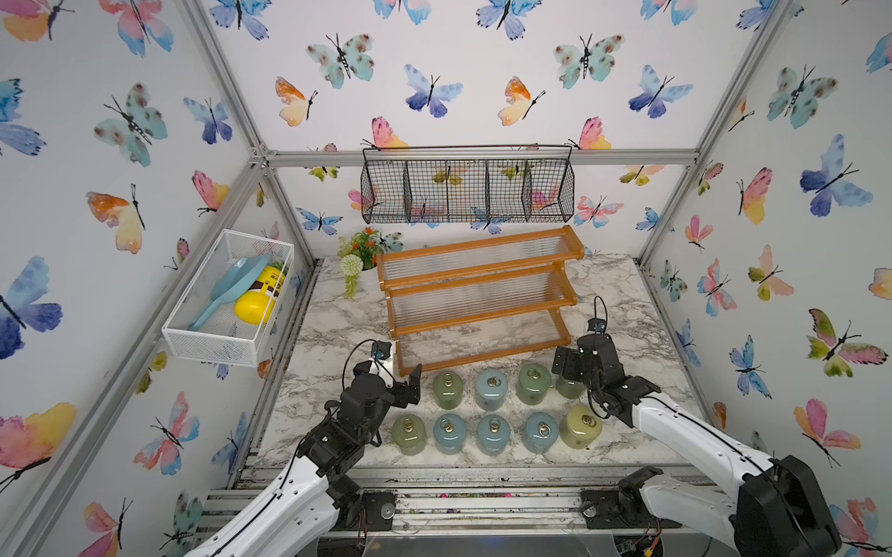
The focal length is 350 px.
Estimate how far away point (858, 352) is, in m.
0.583
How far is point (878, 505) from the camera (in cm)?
56.1
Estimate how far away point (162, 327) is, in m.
0.586
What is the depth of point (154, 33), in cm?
65.3
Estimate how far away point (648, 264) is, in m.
1.245
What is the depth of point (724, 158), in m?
0.917
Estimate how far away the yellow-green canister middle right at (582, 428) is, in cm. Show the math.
Actual size ≈ 7.7 cm
Opposite edges: (566, 422), (599, 433)
Apparent size = √((599 − 566)² + (433 − 422)²) = 35 px
Depth = focal length × actual size / apparent size = 350 × 7.7 / 35 = 77.0 cm
